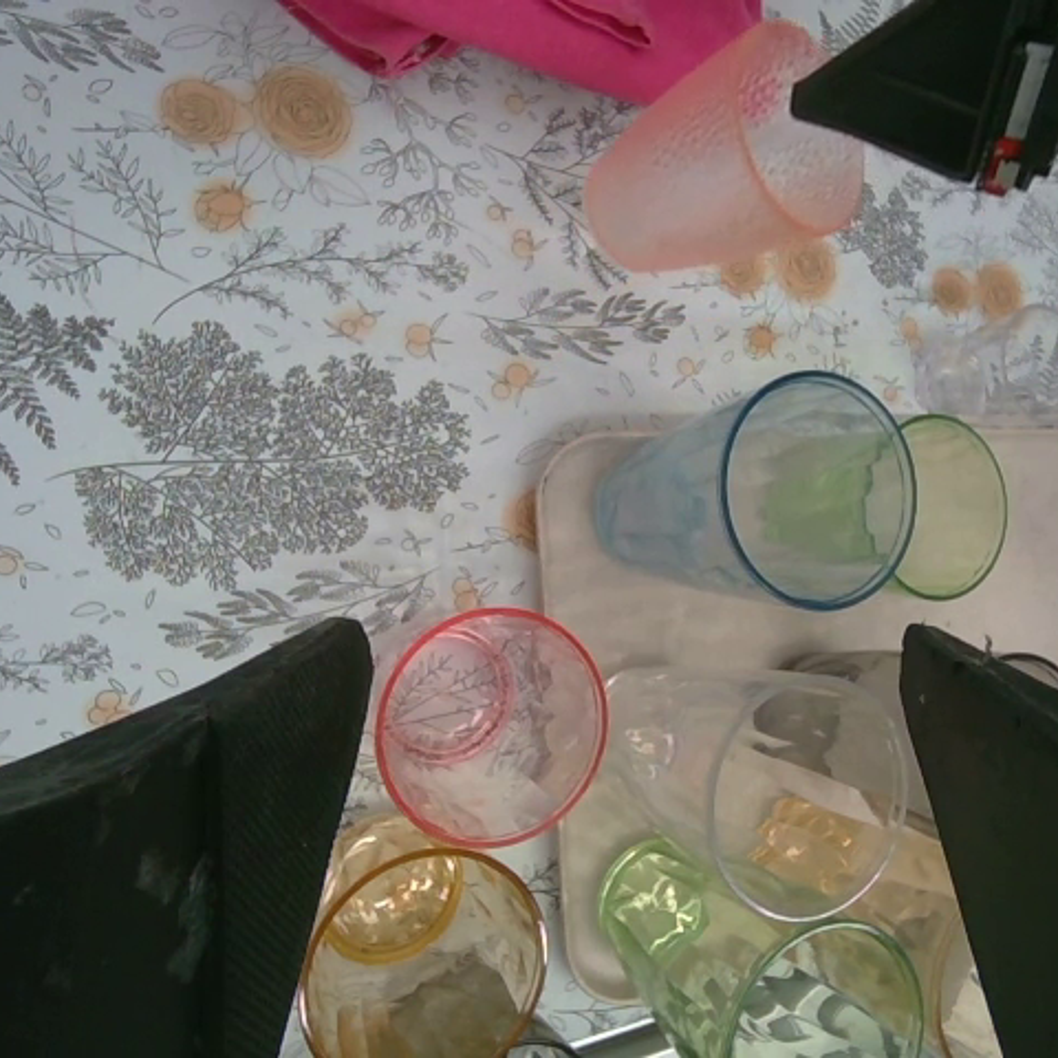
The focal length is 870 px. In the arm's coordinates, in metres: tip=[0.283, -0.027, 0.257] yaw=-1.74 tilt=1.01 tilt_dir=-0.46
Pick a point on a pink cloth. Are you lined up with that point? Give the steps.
Pink cloth: pixel (629, 49)
Where the gripper would land, going straight down: (402, 612)
Offset right in the picture ≈ 0.092 m
Offset up in the picture ≈ 0.260 m
Picture right, in the arm's axes = (cos(yaw), sin(yaw)) = (cos(-1.74), sin(-1.74)) = (-0.168, -0.986)
Picture up, in the arm's axes = (-sin(yaw), cos(yaw)) = (0.986, -0.168)
Move = offset right · picture right + offset up · picture up = 0.092 · (-0.168, -0.986) + 0.260 · (0.986, -0.168) = (0.241, -0.134) m
Target = tip + move = (0.283, -0.027) + (0.241, -0.134) = (0.524, -0.161) m
Length of the move = √(0.241² + (-0.134)²) = 0.276 m
Lined up (within 0.02 m)? 0.276 ≥ 0.02, so no
